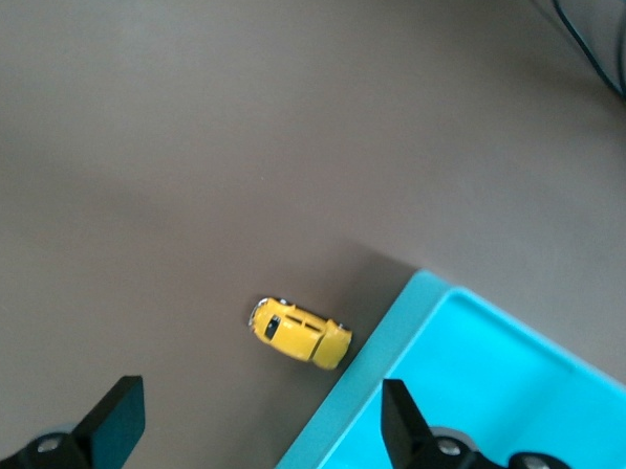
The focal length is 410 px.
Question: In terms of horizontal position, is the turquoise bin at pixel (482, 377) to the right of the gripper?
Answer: yes

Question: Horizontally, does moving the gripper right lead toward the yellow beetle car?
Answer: yes

